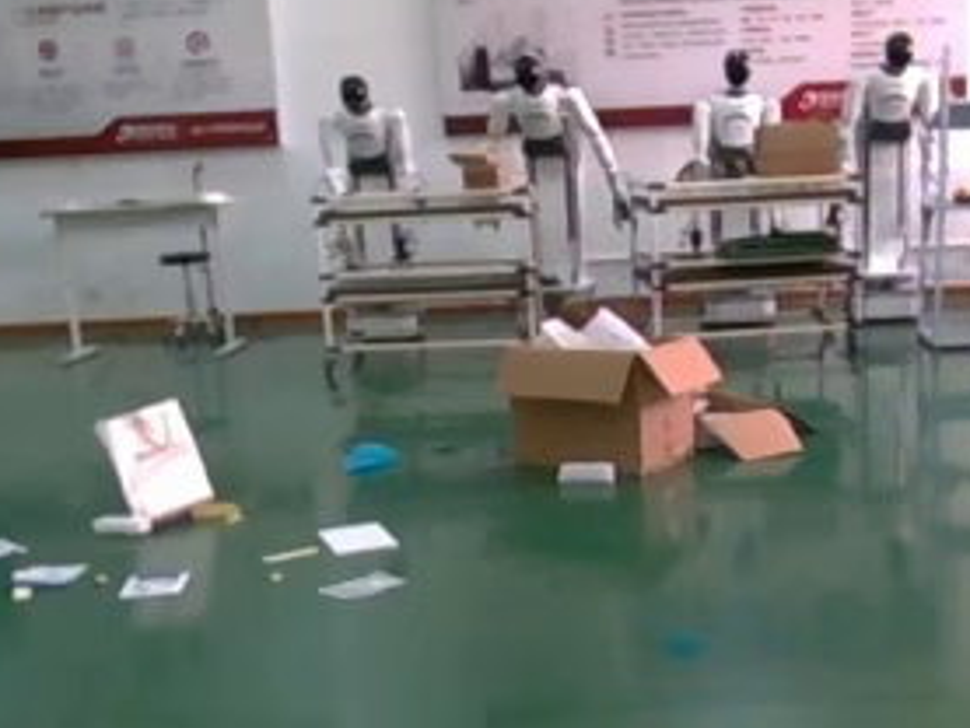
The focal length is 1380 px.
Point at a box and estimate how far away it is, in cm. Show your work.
Pixel: (586, 404)
Opposite edges: (513, 411), (695, 406)
Size in the image = √((695 − 513)² + (411 − 406)²) = 182 px
Physical size ≈ 58.7 cm
Depth = focal length × physical size ÷ size in the image = 1380 × 58.7 ÷ 182 = 445.1 cm
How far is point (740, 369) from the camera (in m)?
6.232
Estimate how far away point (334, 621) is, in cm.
343.3
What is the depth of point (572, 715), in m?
2.890
